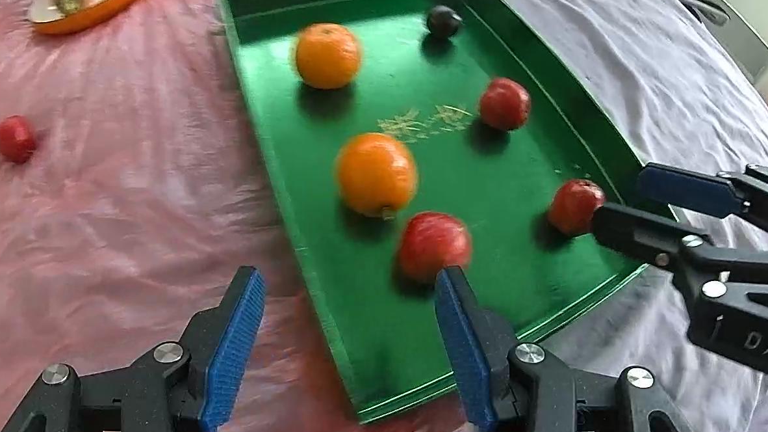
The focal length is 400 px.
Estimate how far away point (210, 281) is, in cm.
18.2
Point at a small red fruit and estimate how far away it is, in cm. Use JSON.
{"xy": [15, 139], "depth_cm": 21.3}
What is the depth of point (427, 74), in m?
0.28
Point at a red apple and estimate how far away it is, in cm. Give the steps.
Location: (434, 245)
Endpoints: (425, 284), (444, 214)
Size in pixels = √((444 - 425)² + (284 - 214)²) = 73 px
Physical size ≈ 3.4 cm
Distance = focal length · physical size / size in pixels = 400 · 3.4 / 73 = 18.6 cm
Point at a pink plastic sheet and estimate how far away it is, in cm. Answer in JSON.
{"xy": [84, 202], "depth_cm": 20.1}
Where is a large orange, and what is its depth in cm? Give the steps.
Location: (376, 174)
Endpoints: (376, 133), (376, 218)
Size in pixels = 218 - 133 = 85 px
Physical size ≈ 4.2 cm
Distance = focal length · physical size / size in pixels = 400 · 4.2 / 85 = 19.8 cm
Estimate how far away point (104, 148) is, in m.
0.22
